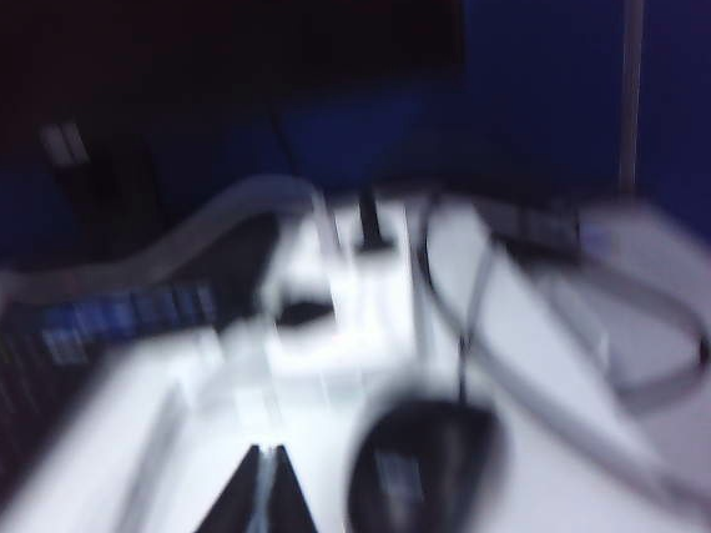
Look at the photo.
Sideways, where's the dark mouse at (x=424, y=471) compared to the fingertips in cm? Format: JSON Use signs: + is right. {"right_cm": 5.2}
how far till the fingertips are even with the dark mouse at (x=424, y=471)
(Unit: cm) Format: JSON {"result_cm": 9.4}
